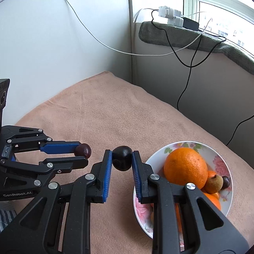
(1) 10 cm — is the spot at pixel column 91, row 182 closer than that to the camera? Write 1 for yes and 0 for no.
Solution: 1
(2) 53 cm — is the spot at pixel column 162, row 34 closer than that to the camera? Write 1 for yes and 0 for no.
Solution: 1
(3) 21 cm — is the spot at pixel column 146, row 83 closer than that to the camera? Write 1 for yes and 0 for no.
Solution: 0
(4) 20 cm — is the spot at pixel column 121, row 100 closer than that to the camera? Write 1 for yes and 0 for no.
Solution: 0
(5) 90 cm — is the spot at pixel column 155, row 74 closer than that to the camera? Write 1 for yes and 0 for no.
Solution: 1
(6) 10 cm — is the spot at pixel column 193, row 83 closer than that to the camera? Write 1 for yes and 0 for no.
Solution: 0
